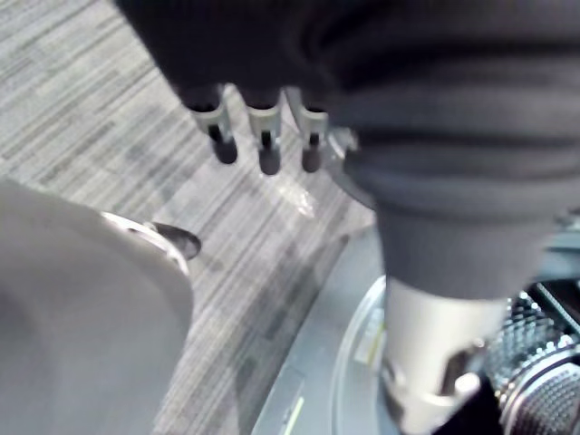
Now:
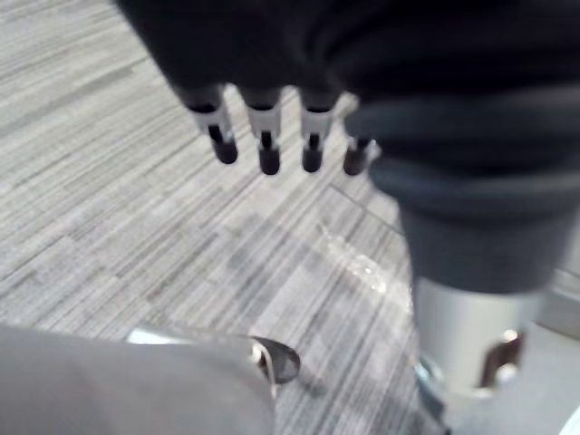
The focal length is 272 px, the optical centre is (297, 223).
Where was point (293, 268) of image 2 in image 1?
[198, 165]
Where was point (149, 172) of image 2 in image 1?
[30, 45]
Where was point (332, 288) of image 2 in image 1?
[236, 187]
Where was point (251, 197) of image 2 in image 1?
[154, 87]
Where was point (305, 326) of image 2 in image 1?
[208, 217]
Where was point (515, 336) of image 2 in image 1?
moved
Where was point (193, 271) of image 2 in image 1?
[89, 159]
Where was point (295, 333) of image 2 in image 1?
[198, 222]
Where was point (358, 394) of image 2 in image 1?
[250, 270]
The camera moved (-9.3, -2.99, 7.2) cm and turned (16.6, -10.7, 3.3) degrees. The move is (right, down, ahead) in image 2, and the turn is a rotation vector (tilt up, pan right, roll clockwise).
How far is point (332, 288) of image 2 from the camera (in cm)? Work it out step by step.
Match in image 1: (236, 187)
Lens distortion: small
Without the rotation = (236, 187) rotated by (-16.6, 10.7, -3.3) degrees = (288, 269)
Shift in x = 288 − 332 = -44 px
Pixels from centre = 288 − 297 = -9 px
Depth = (focal length × move right − pixels from centre × move ahead) ÷ shift = (272 × (-9.3) − (-9) × 7.2) ÷ (-44) = (-2529.6 − (-64.8)) ÷ (-44) = -2464.8 ÷ (-44) = 56.0 cm
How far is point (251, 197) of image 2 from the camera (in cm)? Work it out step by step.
Match in image 1: (154, 87)
Lens distortion: small
Without the rotation = (154, 87) rotated by (-16.6, 10.7, -3.3) degrees = (219, 187)
Shift in x = 219 − 251 = -32 px
Pixels from centre = 219 − 297 = -78 px
Depth = (focal length × move right − pixels from centre × move ahead) ÷ shift = (272 × (-9.3) − (-78) × 7.2) ÷ (-32) = (-2529.6 − (-561.6)) ÷ (-32) = -1968 ÷ (-32) = 61.5 cm
